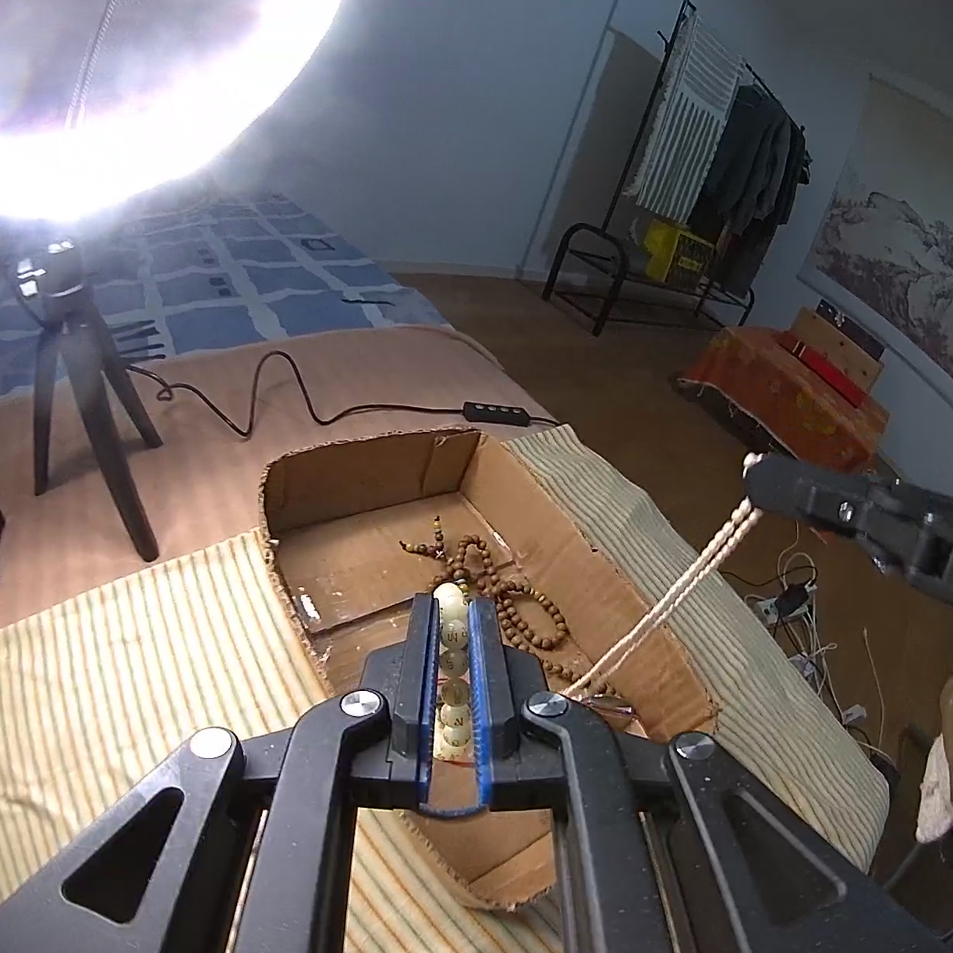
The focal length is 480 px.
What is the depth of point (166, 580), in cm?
25.6
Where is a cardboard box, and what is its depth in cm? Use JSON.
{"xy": [597, 564], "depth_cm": 28.3}
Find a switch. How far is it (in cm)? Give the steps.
Location: (495, 413)
Edges: (462, 411), (532, 418)
Apparent size = sqrt((532 - 462)^2 + (418 - 411)^2) = 70 px
Real size: about 7.4 cm
Depth = focal length * real size / apparent size = 480 * 7.4 / 70 = 50.7 cm
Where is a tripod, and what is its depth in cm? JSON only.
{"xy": [74, 370], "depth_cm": 20.6}
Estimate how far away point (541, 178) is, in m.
1.69
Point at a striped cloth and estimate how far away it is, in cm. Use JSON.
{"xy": [97, 698], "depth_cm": 19.0}
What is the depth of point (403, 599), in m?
0.29
